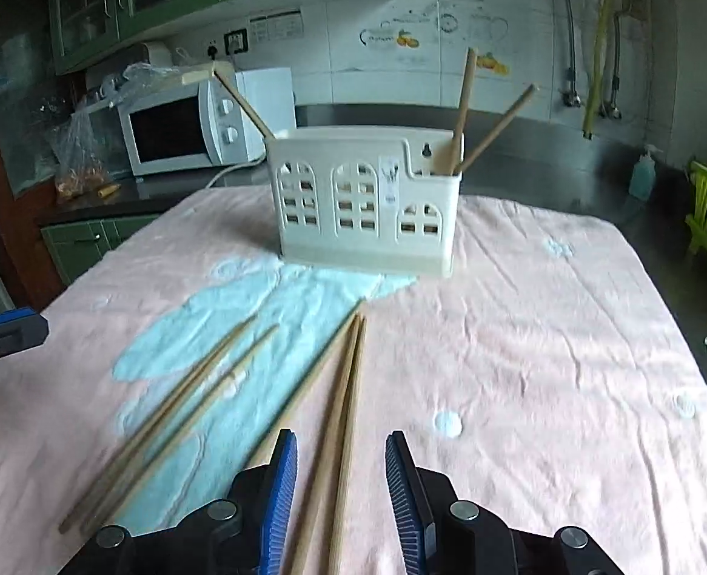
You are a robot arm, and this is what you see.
Let me know the depth of pixel (213, 281).
(a) 2.852 metres
(b) 0.397 metres
(c) 1.478 metres
(d) 0.766 metres
-> (b)
How far off is pixel (496, 481) from pixel (213, 281)?
(a) 0.342 metres
(b) 0.172 metres
-> (a)
For pixel (496, 481) and pixel (476, 350), whose distance to the camera is larger?
(a) pixel (476, 350)
(b) pixel (496, 481)
-> (a)
Pixel (343, 36) is less than 2 metres from camera, true?
(a) No
(b) Yes
-> (b)
Quick check: how far is pixel (105, 289) from pixel (195, 72)?
(a) 0.769 metres
(b) 1.439 metres
(c) 0.411 metres
-> (a)
